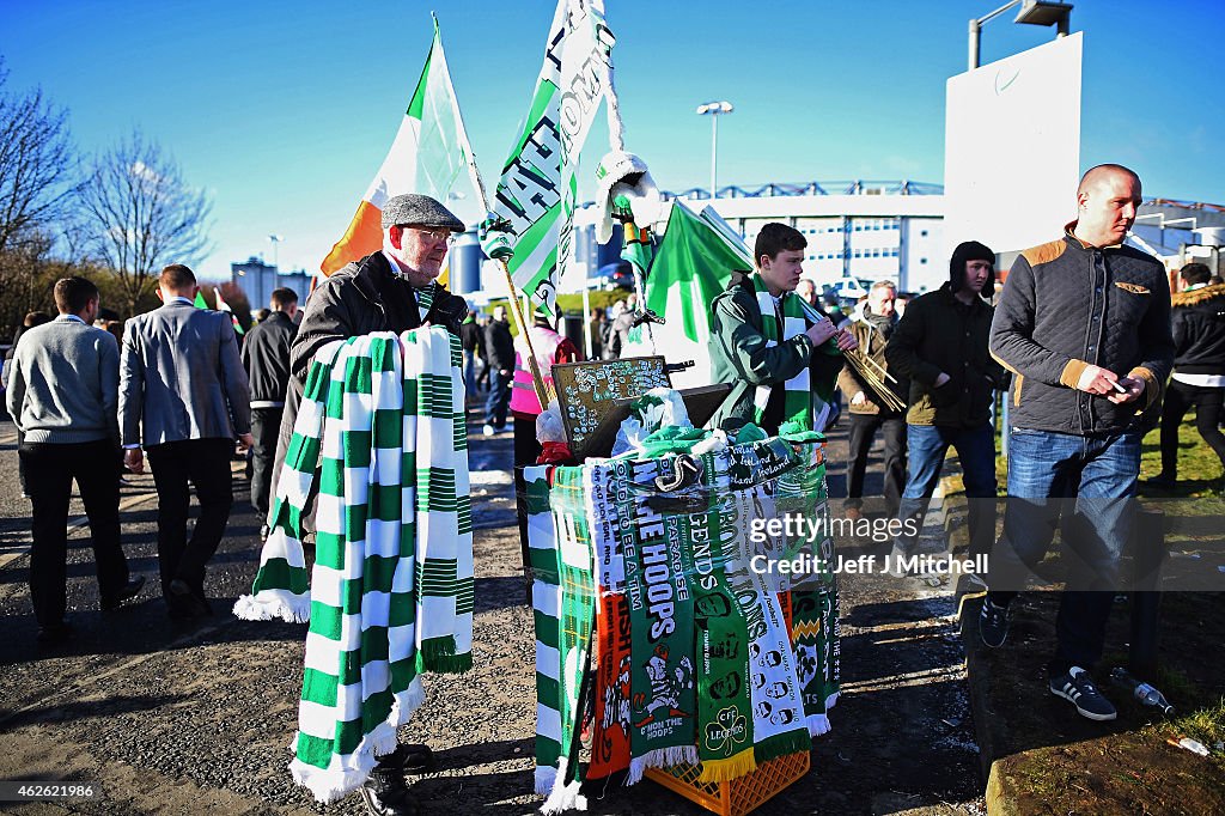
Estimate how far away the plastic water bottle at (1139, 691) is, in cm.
356.9
